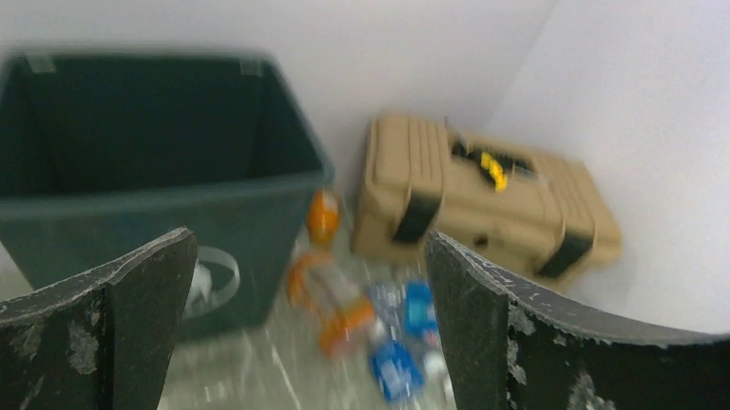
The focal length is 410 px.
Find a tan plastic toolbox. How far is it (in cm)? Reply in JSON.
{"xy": [538, 225], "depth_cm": 65.7}
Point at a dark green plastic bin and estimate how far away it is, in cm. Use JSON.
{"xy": [138, 144], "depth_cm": 57.7}
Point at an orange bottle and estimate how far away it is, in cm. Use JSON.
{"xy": [325, 215], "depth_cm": 78.0}
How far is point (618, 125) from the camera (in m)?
0.748
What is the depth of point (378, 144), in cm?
70.9
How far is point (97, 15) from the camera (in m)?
0.480
